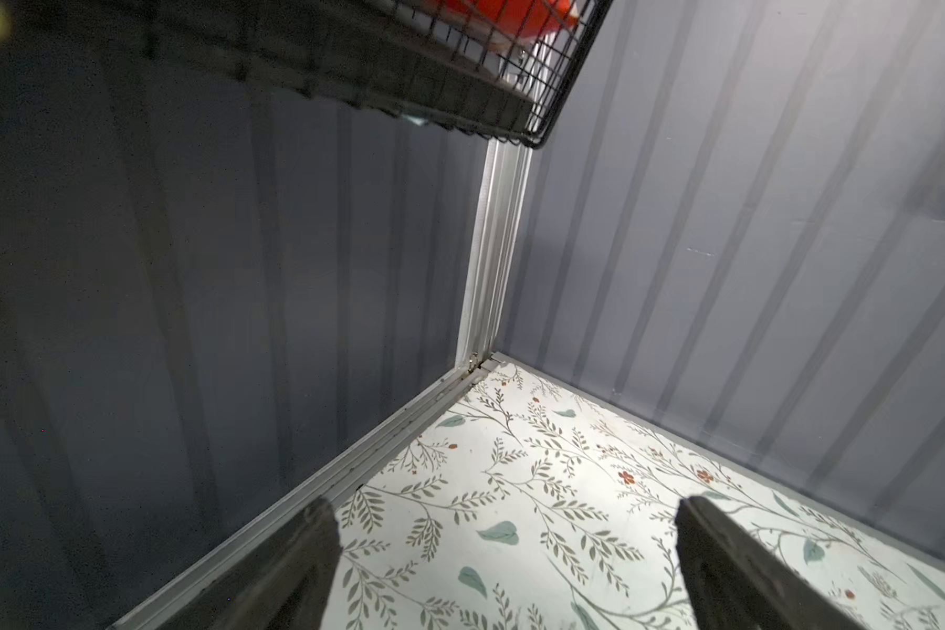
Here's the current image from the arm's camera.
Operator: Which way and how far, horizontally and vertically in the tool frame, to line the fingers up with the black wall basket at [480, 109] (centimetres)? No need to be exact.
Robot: left: 1 centimeter, up: 9 centimeters
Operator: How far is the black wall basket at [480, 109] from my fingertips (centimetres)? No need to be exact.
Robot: 12 centimeters
